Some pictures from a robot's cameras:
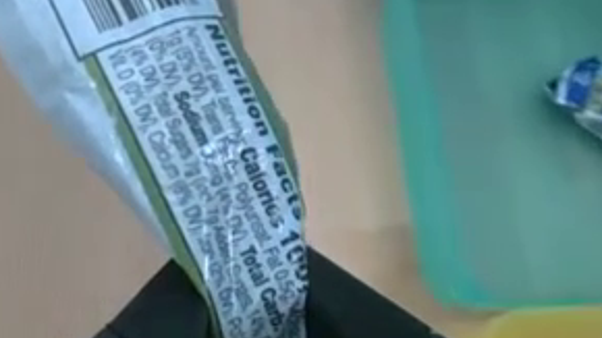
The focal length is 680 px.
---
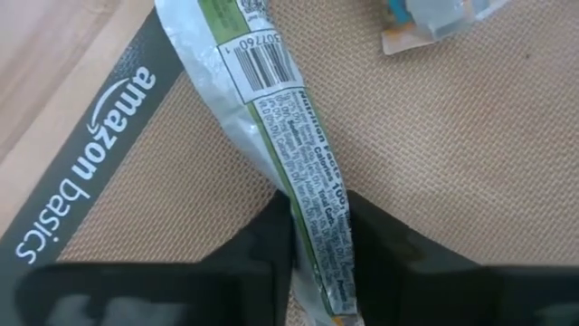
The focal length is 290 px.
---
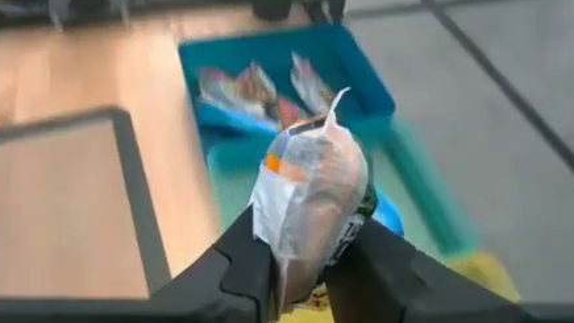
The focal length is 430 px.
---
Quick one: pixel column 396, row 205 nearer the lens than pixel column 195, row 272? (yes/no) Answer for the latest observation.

no

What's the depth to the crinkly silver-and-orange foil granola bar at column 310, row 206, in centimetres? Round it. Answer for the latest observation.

8 cm

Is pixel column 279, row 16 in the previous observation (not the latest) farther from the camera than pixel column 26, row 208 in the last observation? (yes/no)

no

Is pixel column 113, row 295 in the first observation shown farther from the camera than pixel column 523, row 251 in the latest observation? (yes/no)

no

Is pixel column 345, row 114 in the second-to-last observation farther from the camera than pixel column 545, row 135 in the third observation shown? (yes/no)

no

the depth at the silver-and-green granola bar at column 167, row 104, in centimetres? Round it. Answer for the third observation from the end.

9 cm

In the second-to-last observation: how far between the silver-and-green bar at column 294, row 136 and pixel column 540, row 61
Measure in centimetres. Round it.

10 cm

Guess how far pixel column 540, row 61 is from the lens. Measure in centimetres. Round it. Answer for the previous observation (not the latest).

11 cm

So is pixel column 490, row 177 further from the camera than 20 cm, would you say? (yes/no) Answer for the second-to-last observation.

no

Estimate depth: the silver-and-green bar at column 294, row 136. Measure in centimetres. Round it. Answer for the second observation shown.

9 cm

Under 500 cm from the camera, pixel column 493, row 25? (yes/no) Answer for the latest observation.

yes

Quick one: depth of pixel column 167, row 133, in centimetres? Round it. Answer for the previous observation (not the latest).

11 cm

